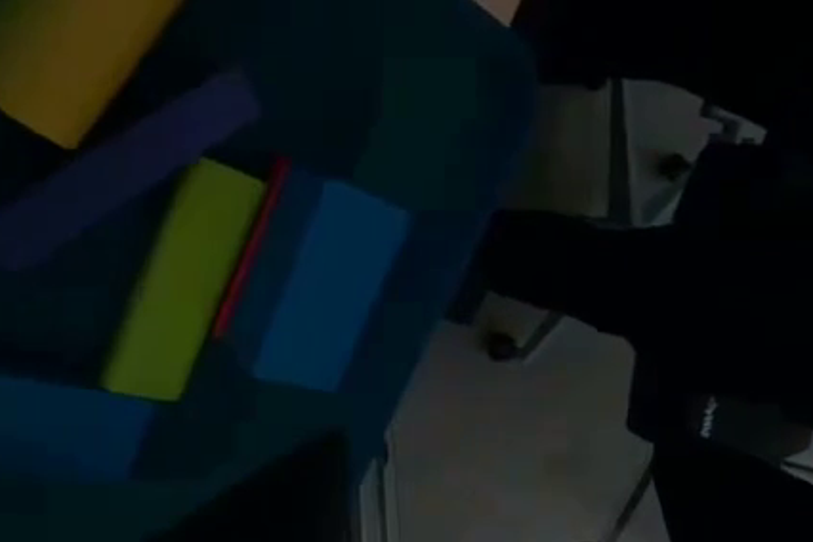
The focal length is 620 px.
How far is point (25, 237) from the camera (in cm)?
14.3
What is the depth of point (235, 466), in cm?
21.1
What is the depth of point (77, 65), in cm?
13.3
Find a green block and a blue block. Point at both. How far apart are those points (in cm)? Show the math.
Green block: pixel (218, 199), depth ~ 17.1 cm
Blue block: pixel (10, 424), depth ~ 16.7 cm
Offset in the image plane ~ 8.3 cm
Depth offset = 17.1 - 16.7 = 0.4 cm
Distance = sqrt(offset in the image plane**2 + depth offset**2) = sqrt(8.3**2 + 0.4**2) = 8.3 cm
